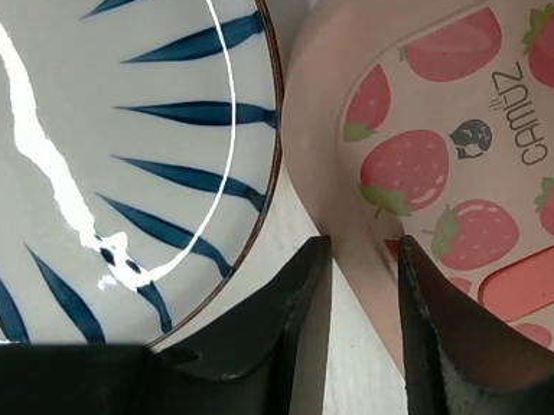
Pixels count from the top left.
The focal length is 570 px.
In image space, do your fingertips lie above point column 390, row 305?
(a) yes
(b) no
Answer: (a)
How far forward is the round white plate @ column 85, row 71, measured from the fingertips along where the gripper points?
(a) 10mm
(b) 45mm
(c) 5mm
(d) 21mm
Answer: (b)
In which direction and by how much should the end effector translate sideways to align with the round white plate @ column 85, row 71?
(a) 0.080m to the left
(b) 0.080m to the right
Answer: (a)
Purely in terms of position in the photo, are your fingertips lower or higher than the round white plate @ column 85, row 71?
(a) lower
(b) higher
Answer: (a)
